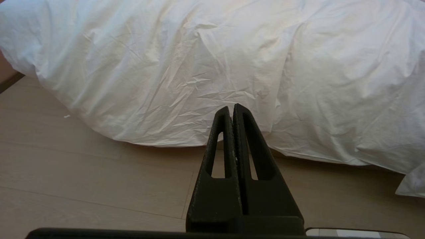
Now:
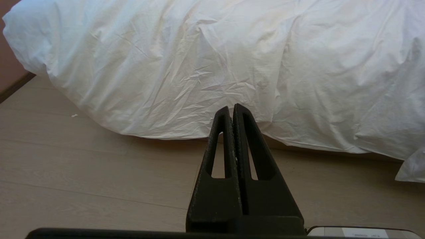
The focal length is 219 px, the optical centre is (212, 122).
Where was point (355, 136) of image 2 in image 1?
[356, 149]
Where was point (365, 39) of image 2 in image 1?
[371, 50]
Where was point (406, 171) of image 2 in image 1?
[407, 186]
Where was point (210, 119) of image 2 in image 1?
[207, 127]
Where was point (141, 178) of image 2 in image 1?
[134, 184]
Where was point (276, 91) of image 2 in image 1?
[277, 100]
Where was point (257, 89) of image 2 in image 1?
[256, 98]
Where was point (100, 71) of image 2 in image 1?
[92, 74]
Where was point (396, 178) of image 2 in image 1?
[397, 192]
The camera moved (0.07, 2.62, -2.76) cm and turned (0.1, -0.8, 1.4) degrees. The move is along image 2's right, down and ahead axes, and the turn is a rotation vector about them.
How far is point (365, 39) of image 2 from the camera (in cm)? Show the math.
Match in image 1: (371, 50)
Lens distortion: small
Corrected for the turn = (371, 50) rotated by (-0.1, 0.8, -1.4) degrees = (374, 46)
Disparity in x = 374 − 365 = 9 px, too small to triangulate
Depth ≈ 54.1 cm
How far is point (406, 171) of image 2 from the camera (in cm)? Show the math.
Match in image 1: (407, 186)
Lens distortion: small
Corrected for the turn = (407, 186) rotated by (-0.1, 0.8, -1.4) degrees = (414, 182)
Disparity in y = 182 − 171 = 11 px
Pixels from centre = 182 − 122 = 60 px
Depth = (focal length × move down − pixels from centre × move ahead) / disparity = (219 × 2.62 − 60 × (-2.76)) / 11 = (573.78 − (-165.6)) / 11 = 739.38 / 11 = 67.2 cm
